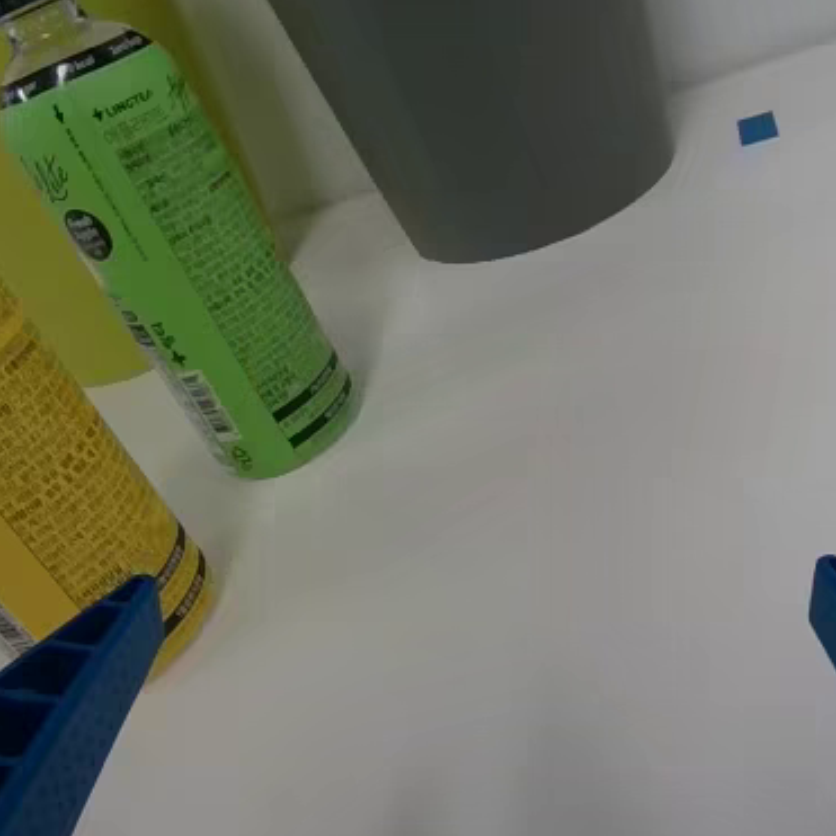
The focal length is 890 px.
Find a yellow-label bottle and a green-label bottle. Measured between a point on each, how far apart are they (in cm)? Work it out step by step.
Yellow-label bottle: at (41, 505), depth: about 24.4 cm
Green-label bottle: at (109, 136), depth: about 28.4 cm
Gap in the image plane: about 11.2 cm
Depth gap = 28.4 - 24.4 = 4.0 cm
Total distance = sqrt(gap in the image plane^2 + depth gap^2) = sqrt(11.2^2 + 4.0^2) = 11.9 cm
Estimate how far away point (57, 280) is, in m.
0.460
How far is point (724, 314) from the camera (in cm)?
33.0
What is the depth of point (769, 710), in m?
0.193
